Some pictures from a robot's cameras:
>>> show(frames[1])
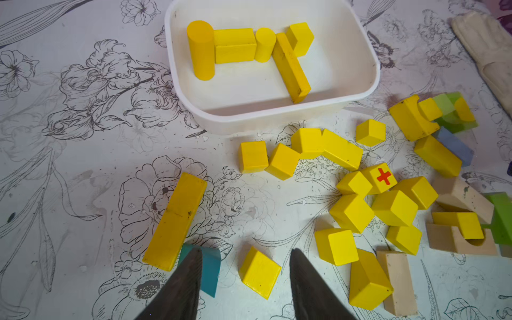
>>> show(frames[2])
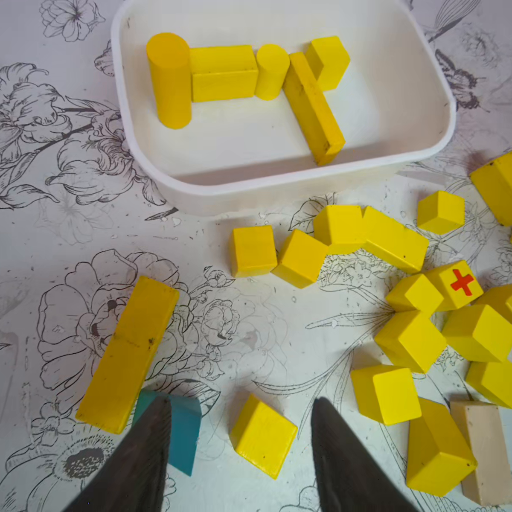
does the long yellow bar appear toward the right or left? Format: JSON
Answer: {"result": "left"}
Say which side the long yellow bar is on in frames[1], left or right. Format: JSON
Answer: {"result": "left"}
